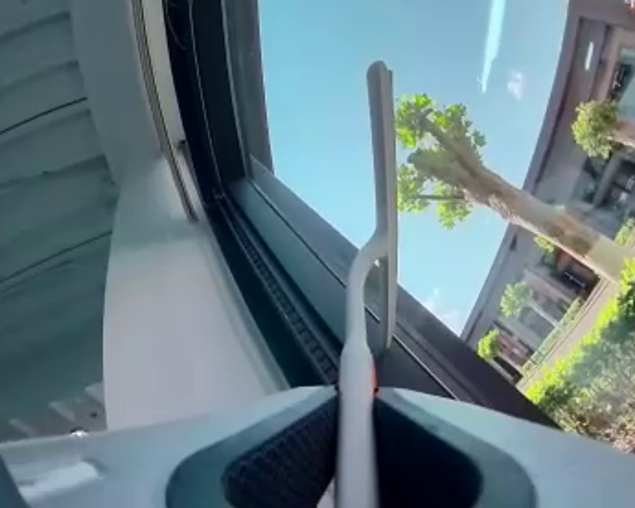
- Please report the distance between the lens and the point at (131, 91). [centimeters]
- Roughly 91.8 cm from the viewpoint.
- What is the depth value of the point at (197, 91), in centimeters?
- I'd estimate 43.3 cm.
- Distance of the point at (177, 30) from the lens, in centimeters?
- 36.9 cm, roughly.
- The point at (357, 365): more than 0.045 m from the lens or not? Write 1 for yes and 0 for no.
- 1
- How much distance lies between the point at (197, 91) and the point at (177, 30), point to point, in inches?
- Roughly 4.3 in.
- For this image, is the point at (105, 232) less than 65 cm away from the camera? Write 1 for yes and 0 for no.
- 0
